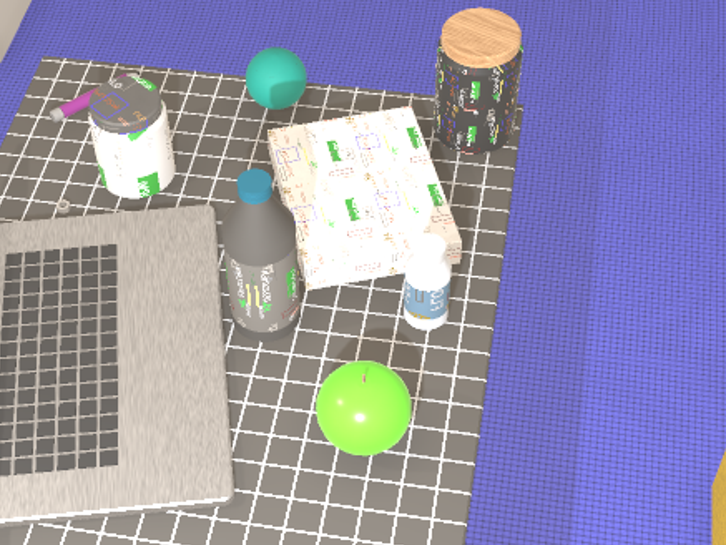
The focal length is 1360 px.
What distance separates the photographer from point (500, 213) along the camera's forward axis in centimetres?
139.7

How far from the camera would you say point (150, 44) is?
267.4 centimetres

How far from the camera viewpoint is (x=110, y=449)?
1196 millimetres

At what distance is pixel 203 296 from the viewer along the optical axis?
131.1 cm

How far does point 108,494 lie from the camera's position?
1.17 meters

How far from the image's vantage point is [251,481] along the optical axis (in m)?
1.19

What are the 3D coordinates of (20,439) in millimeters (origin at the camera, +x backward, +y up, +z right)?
(-1202, -150, -307)

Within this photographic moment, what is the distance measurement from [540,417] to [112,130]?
3.238ft

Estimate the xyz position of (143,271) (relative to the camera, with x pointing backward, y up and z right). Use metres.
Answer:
(-1.332, 0.001, -0.216)

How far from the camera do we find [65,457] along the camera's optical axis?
1189mm

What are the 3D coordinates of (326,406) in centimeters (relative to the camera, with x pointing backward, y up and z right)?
(-116.7, -11.5, -3.1)

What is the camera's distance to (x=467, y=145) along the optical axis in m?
1.44

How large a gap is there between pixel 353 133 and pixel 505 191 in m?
0.17

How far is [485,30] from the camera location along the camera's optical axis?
4.518 feet
